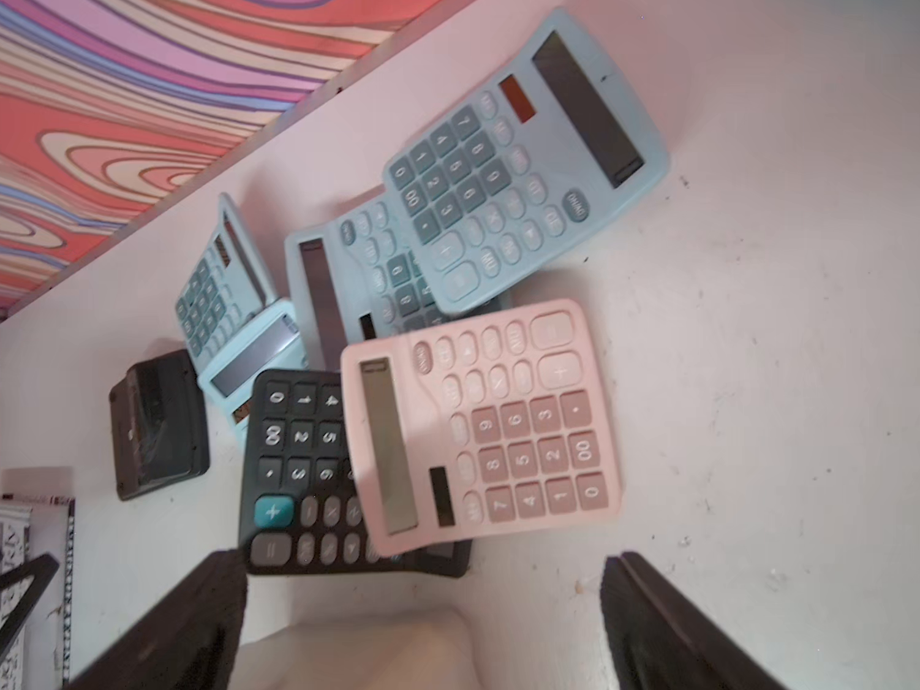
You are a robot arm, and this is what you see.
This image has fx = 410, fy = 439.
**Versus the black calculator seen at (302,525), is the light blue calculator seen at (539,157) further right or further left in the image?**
right

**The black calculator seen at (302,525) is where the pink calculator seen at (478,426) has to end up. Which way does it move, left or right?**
left

